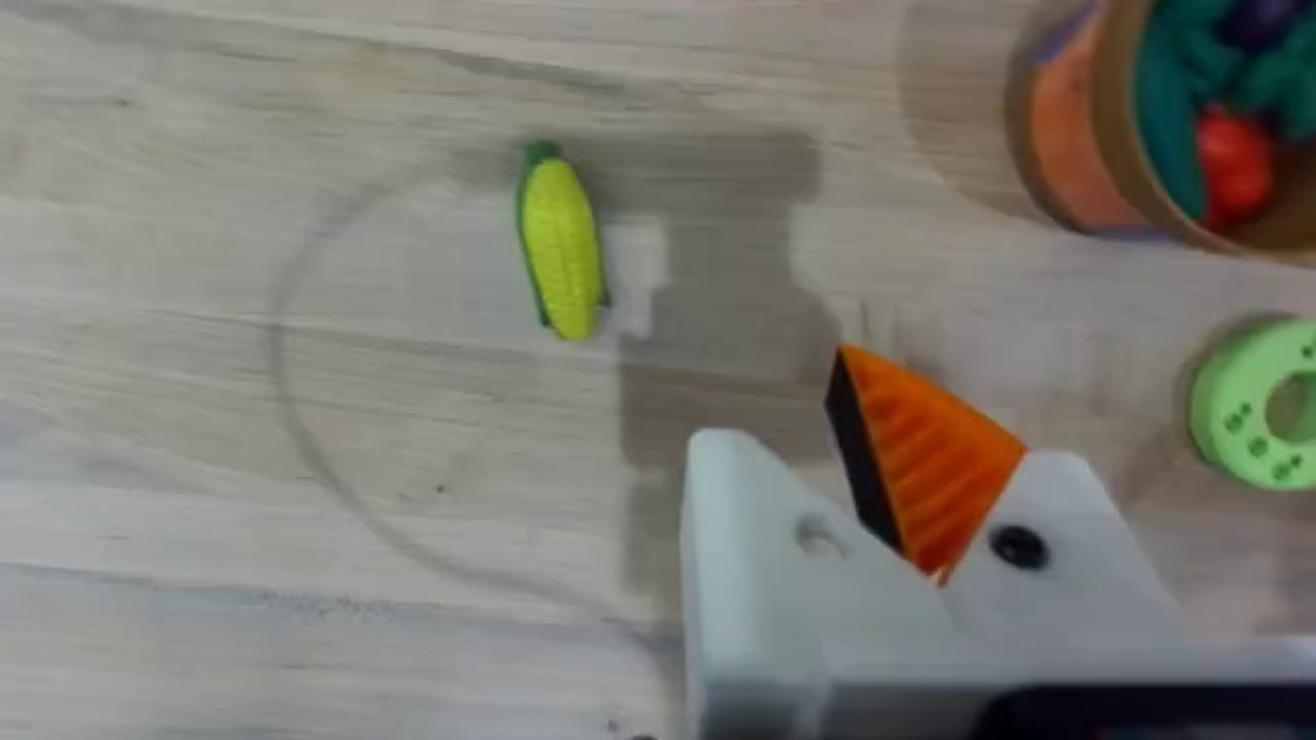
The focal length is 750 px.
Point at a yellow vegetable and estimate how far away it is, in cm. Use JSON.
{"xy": [556, 214], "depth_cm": 33.6}
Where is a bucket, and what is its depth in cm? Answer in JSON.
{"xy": [1072, 112], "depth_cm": 32.7}
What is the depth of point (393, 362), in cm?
37.6
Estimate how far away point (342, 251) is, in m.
0.37
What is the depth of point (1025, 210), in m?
0.39
